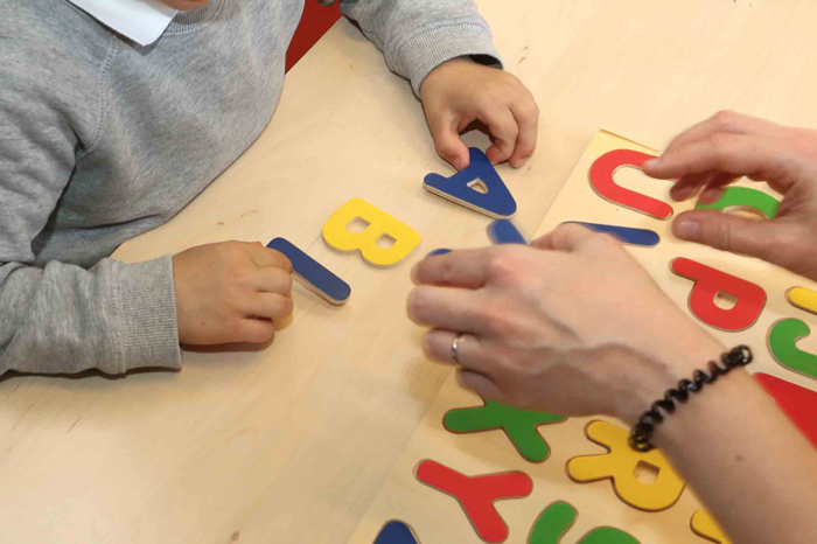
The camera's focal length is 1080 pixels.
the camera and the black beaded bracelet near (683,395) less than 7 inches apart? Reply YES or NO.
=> NO
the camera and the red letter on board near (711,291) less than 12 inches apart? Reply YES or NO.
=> NO
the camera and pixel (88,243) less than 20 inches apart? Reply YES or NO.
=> NO
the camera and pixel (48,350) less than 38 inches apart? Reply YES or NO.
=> YES
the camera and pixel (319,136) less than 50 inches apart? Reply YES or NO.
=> YES
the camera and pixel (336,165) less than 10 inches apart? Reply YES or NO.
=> NO
